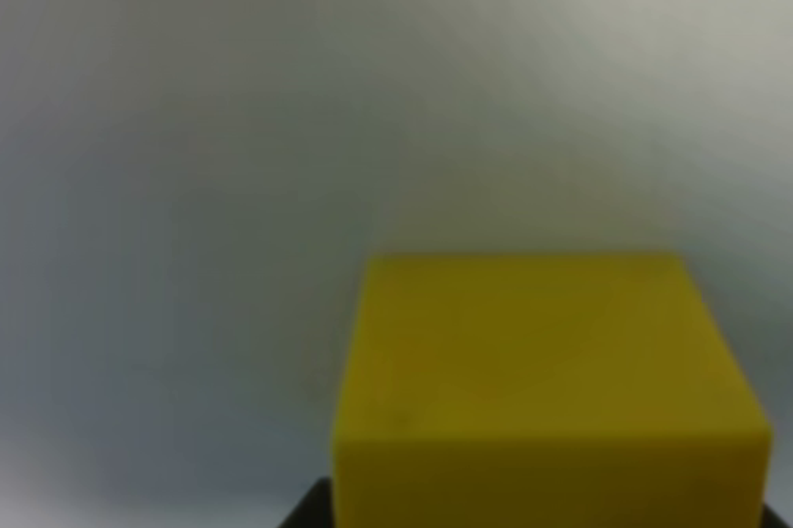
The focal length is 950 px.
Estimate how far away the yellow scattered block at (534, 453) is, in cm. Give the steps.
True size ~ 4.1 cm
Edge pixels: (335, 453), (768, 453)
Apparent size = 768 - 335 = 433 px
Distance from the camera = focal length * true size / apparent size = 950 * 4.1 / 433 = 9.0 cm
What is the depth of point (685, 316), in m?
0.11
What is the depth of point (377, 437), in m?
0.09
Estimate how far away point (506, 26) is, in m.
0.11
